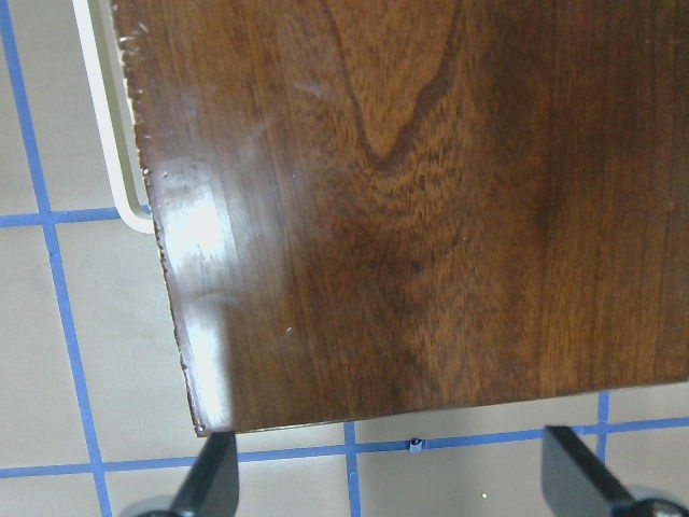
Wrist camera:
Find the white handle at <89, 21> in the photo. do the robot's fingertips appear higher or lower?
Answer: In the photo, the robot's fingertips appear lower than the white handle at <89, 21>.
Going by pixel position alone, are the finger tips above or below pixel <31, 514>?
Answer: In the photo, the finger tips are above pixel <31, 514>.
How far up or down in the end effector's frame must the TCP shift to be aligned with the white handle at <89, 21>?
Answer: You'd move 0.165 m up.
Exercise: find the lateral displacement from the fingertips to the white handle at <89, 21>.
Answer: Should be 0.141 m to the left.
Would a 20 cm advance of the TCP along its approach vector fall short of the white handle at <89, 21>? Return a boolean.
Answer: false
